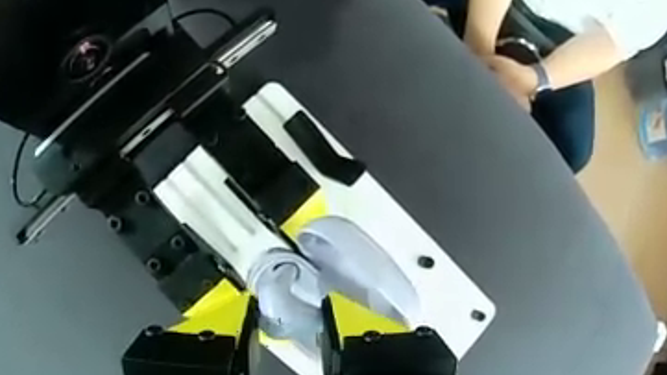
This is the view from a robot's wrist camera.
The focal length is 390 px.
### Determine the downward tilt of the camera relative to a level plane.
75°

